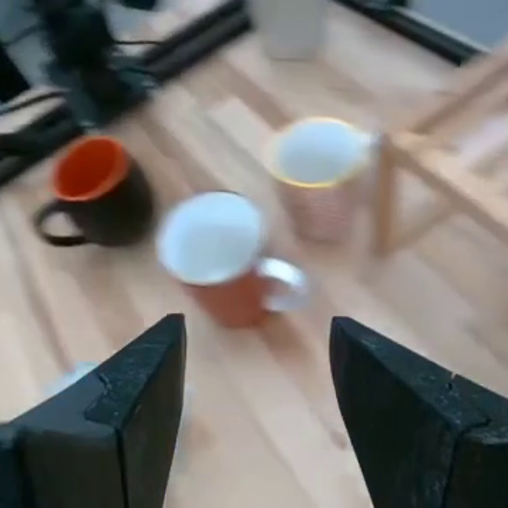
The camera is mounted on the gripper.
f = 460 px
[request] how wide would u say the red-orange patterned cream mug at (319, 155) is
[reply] Roughly 3.6 inches.
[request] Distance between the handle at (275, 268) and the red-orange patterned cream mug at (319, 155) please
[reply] Roughly 5.2 inches.
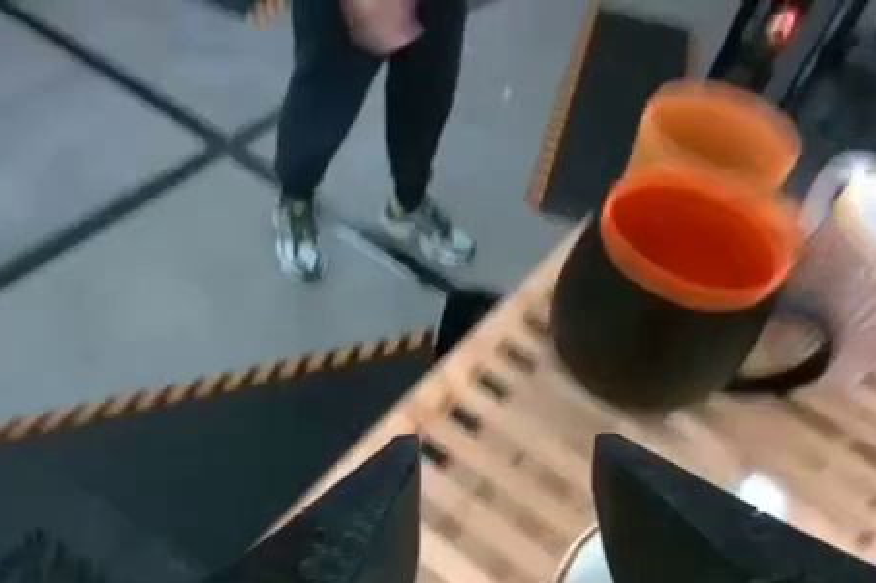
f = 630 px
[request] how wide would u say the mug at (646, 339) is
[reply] Roughly 4.4 inches.
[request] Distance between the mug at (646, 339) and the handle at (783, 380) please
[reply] Roughly 4.0 inches.
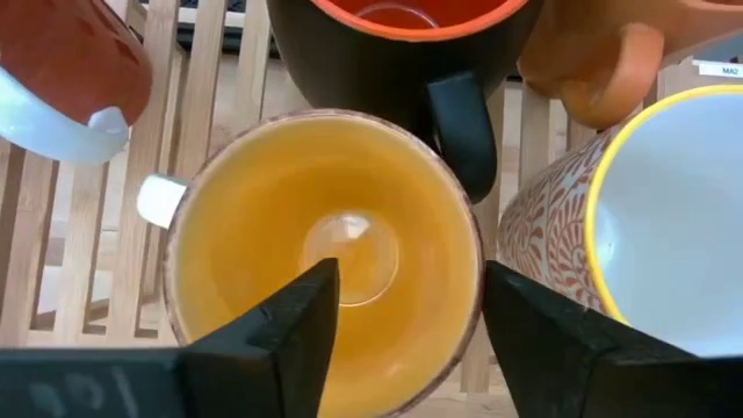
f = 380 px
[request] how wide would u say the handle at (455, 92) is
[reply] Roughly 0.7 inches.
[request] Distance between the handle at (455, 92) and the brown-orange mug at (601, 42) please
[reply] Roughly 3.0 inches.
